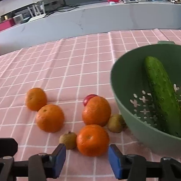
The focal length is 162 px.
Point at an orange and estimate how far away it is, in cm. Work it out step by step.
Pixel: (92, 140)
Edges: (76, 140), (109, 140)
Size in pixels = 109 - 76 = 33 px
Actual size ≈ 4.3 cm
Distance = focal length · actual size / size in pixels = 162 · 4.3 / 33 = 21.1 cm
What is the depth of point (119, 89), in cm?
22.1
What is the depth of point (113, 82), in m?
0.194
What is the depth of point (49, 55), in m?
0.471
